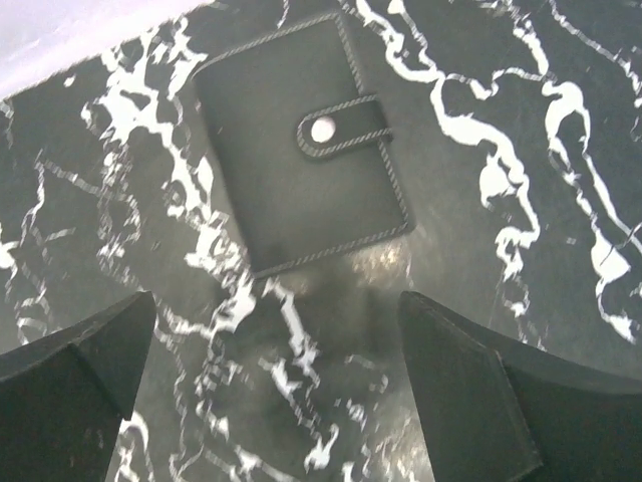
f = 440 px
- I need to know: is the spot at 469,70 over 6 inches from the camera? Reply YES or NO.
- YES.
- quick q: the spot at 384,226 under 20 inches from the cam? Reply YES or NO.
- YES.
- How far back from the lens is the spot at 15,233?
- 8 inches.
